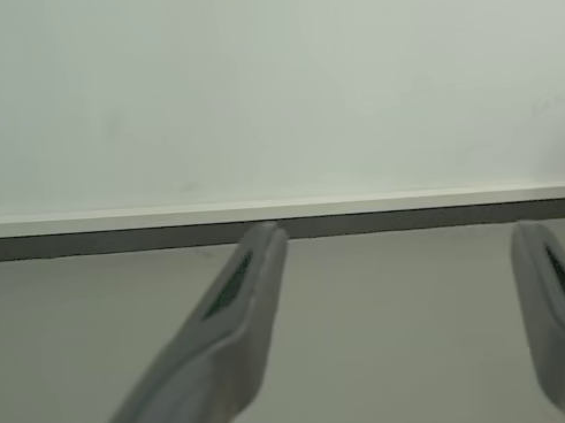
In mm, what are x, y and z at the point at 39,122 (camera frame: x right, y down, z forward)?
(-281, -106, 711)

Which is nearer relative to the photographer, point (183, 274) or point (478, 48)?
point (478, 48)

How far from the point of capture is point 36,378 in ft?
2.21

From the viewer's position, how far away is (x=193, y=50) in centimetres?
66.9

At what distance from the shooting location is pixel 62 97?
693 mm

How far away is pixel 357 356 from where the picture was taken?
2.205 feet

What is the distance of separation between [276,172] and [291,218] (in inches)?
3.11

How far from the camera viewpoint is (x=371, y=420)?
60.6cm

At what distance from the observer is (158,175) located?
0.77 meters

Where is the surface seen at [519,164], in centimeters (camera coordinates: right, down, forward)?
(35.8, -7.1, 80.4)

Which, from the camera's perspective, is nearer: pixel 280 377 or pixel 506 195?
pixel 280 377

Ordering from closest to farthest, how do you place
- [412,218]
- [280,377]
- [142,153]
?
[280,377] < [142,153] < [412,218]

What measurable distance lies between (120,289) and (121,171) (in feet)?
0.50

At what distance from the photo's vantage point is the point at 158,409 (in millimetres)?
73

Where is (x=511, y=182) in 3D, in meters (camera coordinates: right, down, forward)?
(0.353, -0.045, 0.821)

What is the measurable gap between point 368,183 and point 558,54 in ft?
1.04

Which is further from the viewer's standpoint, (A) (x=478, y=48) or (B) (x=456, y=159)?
(B) (x=456, y=159)

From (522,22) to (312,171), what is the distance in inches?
13.43

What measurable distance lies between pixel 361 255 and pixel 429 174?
15.6 centimetres

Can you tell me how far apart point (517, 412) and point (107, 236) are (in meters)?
0.57

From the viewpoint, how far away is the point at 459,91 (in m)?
0.72

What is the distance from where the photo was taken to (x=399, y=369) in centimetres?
65.5

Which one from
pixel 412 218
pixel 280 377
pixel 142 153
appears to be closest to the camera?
pixel 280 377
